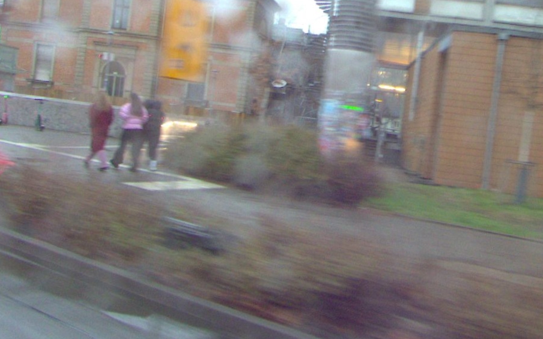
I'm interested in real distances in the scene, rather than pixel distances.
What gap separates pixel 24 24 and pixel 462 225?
4520 cm

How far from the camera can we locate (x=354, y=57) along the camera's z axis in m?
12.0

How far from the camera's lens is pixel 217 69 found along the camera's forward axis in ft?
21.7

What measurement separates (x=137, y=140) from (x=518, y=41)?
14.7 meters

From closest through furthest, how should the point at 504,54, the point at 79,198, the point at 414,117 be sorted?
1. the point at 79,198
2. the point at 504,54
3. the point at 414,117

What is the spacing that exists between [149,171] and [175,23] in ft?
5.02

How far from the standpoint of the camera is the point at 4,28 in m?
10.6

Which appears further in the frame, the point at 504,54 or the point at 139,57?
the point at 504,54

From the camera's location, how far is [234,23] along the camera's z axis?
656 cm

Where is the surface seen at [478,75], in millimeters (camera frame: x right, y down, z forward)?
(6500, -2853, 17906)

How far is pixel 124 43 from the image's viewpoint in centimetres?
641

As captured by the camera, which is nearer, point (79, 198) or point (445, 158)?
point (79, 198)

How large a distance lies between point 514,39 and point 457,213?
343 inches

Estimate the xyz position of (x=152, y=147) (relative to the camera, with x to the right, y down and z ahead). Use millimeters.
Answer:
(-1254, -229, 6584)

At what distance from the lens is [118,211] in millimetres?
6893

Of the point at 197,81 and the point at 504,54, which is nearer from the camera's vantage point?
the point at 197,81

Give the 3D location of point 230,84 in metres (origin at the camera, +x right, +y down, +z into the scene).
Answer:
(-0.43, -0.91, 6.62)

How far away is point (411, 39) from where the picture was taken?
3313cm

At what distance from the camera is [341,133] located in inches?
475

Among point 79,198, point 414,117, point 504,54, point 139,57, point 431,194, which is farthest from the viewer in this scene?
point 414,117

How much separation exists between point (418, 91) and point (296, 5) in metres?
19.0

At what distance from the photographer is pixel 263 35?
655cm

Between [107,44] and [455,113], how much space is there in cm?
1396
